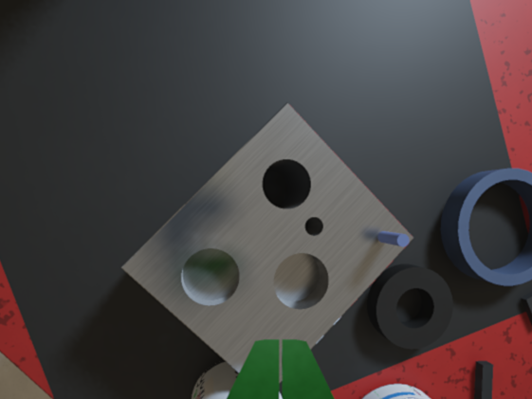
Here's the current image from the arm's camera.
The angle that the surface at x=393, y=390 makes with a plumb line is 0 deg.
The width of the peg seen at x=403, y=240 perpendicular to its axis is 0.007 m.
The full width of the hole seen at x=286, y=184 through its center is 0.030 m.
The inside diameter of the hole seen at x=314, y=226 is 0.012 m.
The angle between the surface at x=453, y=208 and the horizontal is 90 deg.
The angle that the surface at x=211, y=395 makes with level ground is 90 deg.
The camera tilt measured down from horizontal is 81 deg.
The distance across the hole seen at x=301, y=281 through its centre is 0.034 m.
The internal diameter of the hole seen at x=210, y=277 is 0.033 m.
